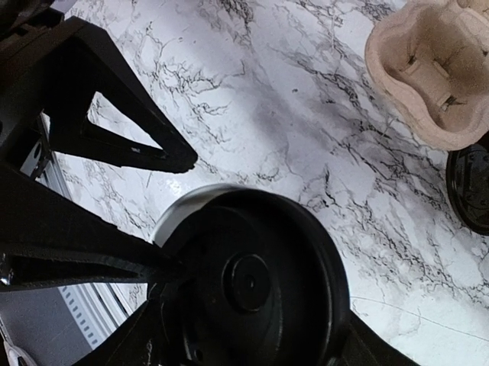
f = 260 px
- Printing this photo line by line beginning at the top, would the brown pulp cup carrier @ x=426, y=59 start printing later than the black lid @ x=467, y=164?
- No.
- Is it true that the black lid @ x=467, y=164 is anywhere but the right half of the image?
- No.
